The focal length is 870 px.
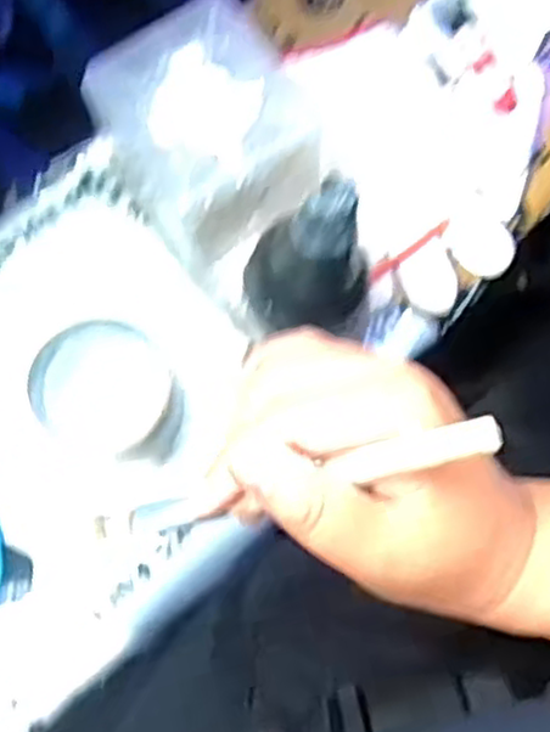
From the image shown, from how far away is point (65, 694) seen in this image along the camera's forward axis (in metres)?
0.50

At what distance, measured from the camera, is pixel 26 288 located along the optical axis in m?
0.55

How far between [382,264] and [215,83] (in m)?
0.15

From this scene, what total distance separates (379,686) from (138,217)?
0.34m

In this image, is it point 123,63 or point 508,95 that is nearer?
point 123,63

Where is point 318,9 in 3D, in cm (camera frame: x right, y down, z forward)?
(3.0, -24.7, 60.2)

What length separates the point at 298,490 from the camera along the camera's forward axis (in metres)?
0.26

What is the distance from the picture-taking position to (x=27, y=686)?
0.49 meters

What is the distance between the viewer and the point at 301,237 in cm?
40.8

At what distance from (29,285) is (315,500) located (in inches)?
13.54

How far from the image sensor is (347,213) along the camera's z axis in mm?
376

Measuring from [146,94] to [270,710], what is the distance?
320 millimetres

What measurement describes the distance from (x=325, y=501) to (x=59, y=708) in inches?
12.34

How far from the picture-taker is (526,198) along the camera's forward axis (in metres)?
0.57

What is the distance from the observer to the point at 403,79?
57.5 centimetres

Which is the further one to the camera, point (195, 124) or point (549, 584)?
point (195, 124)

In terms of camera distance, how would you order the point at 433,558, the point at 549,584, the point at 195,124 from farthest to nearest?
1. the point at 195,124
2. the point at 549,584
3. the point at 433,558

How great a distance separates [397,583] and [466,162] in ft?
1.18

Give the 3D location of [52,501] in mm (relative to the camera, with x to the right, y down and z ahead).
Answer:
(-130, 79, 502)

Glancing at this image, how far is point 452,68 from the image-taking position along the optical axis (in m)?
0.58

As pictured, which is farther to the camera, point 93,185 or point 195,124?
point 93,185

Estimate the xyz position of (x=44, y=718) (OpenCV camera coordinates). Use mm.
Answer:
(-133, 203, 493)

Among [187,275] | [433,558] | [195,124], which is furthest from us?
[187,275]
